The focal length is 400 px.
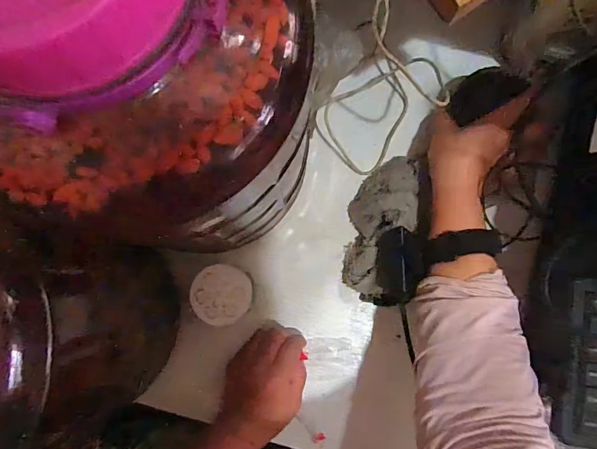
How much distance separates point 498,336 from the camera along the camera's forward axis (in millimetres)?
312

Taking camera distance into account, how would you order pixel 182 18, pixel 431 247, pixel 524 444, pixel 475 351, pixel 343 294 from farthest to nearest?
pixel 343 294, pixel 431 247, pixel 475 351, pixel 524 444, pixel 182 18

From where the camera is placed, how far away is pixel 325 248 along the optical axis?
1.524ft

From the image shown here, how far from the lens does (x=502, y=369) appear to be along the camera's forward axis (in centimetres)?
29.9

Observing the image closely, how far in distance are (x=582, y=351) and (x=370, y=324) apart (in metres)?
0.197

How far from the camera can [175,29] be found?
16.4 cm

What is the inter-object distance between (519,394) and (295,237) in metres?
0.260

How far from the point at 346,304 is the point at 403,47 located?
1.048 ft

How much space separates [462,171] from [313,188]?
0.164 meters

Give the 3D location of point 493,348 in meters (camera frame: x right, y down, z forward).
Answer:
(0.149, 0.095, 0.307)

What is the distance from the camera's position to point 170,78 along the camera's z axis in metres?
0.192

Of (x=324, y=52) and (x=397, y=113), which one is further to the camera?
(x=397, y=113)

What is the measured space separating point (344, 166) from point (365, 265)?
11.9 cm

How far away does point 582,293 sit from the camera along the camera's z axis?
0.326 metres

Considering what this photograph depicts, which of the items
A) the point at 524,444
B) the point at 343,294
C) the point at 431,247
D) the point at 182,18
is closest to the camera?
the point at 182,18

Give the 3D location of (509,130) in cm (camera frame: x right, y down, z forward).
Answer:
(21.1, -9.4, 40.0)

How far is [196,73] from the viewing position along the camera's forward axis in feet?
0.639

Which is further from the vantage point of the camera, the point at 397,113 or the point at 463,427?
the point at 397,113

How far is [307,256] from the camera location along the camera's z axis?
46.2 cm

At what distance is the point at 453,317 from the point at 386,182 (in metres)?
0.174

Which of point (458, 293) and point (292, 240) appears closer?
point (458, 293)

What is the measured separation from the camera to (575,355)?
12.75 inches

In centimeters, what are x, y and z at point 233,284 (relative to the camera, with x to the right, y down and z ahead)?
(-6.8, 6.2, 42.2)
